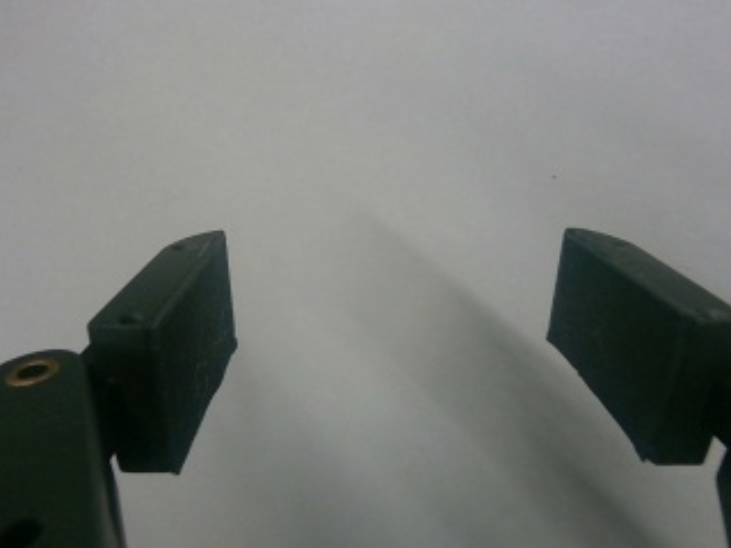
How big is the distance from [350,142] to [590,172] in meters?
0.077

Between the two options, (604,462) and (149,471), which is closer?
(149,471)

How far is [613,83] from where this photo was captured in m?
0.158

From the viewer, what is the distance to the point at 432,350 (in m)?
0.137

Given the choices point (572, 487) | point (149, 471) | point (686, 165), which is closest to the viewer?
point (149, 471)

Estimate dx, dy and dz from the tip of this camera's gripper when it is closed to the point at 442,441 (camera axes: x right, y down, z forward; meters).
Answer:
(0.012, 0.036, 0.014)

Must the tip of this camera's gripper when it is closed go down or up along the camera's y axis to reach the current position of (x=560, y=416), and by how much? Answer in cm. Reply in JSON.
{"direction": "down", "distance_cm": 2.9}

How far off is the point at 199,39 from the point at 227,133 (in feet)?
0.186

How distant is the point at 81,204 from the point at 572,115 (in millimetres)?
179

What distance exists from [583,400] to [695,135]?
85 millimetres

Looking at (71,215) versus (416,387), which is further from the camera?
(71,215)

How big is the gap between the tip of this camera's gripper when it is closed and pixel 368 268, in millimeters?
40

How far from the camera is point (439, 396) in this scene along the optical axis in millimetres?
132

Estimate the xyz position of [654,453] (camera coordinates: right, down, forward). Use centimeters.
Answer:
(4.5, 2.8, 7.7)

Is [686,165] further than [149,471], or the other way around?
[686,165]

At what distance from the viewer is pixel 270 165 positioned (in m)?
0.175

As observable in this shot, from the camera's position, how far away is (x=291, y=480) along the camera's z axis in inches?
5.19

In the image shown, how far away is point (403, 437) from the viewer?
5.10 inches

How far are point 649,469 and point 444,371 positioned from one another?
52mm

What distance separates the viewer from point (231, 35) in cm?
20.6

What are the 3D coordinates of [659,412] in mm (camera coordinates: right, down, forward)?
(44, 21, 75)

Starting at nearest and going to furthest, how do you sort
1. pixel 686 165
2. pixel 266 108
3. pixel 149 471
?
pixel 149 471 → pixel 686 165 → pixel 266 108

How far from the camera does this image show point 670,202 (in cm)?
13.9

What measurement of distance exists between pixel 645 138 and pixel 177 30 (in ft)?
0.628

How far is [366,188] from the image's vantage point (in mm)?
162

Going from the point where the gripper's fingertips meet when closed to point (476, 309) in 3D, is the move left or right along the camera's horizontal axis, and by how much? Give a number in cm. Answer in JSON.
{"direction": "right", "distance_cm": 2.4}

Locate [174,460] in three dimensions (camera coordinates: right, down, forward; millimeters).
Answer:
(-29, 29, 76)
